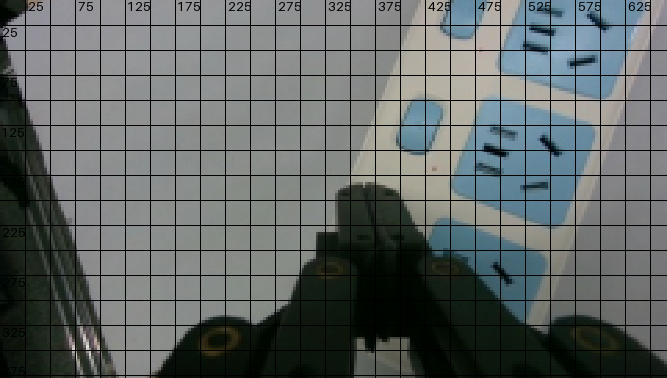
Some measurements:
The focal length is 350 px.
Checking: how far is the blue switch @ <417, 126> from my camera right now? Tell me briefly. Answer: It's 11.6 cm away.
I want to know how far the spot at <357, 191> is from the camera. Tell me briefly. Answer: Approximately 11.4 cm.
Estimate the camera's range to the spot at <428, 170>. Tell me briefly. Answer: I'd estimate 11.3 cm.
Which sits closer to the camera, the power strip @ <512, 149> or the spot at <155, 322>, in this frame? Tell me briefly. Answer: The power strip @ <512, 149> is nearer the lens.
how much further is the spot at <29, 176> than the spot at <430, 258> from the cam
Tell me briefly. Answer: I'd say 102.1 cm.
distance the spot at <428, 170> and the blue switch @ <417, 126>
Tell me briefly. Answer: Estimated: 1.5 cm.
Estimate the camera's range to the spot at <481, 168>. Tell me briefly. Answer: I'd estimate 11.2 cm.
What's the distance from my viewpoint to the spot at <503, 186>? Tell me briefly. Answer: Approximately 10.8 cm.
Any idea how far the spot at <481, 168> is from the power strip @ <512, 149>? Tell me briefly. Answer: It's about 1.1 cm.
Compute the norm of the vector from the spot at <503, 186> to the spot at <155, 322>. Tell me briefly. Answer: Somewhere around 15.6 cm.
